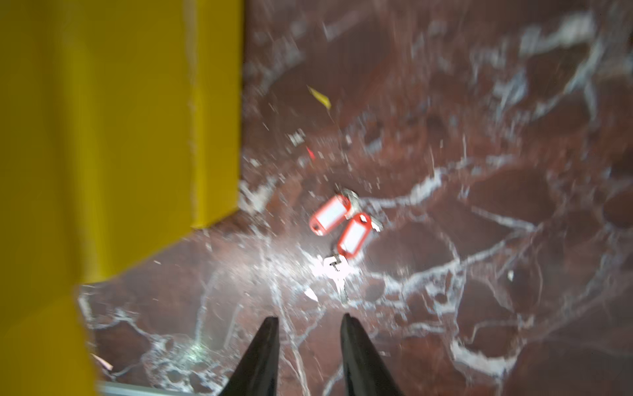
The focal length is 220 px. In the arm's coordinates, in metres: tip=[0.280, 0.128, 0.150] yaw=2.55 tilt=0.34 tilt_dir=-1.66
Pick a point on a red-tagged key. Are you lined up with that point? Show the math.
Red-tagged key: pixel (361, 224)
Going straight down, the gripper lands at: (332, 227)
Offset right in the image ≈ 0.029 m
Offset up in the image ≈ 0.004 m
Image right, in the arm's axes = (cos(yaw), sin(yaw)) = (cos(2.55), sin(2.55)) = (-0.830, 0.558)
Image up, in the arm's axes = (-sin(yaw), cos(yaw)) = (-0.558, -0.830)
Move = offset right × image right + offset up × image up = 0.029 × (-0.830, 0.558) + 0.004 × (-0.558, -0.830) = (-0.026, 0.013) m
New position = tip + move = (0.280, 0.128) + (-0.026, 0.013) = (0.254, 0.141) m
Distance to move = √((-0.026)² + 0.013²) = 0.029 m
Lined up (within 0.02 m)? 0.029 ≥ 0.02, so no
